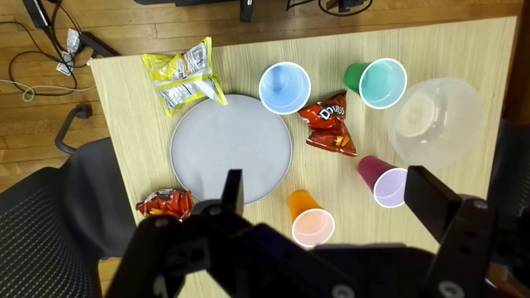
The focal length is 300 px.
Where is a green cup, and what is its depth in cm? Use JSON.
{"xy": [381, 83], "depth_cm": 61.2}
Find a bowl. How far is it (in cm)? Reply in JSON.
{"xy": [455, 116], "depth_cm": 72.1}
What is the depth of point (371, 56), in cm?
64.9
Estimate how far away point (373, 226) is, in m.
0.805
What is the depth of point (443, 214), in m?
0.128
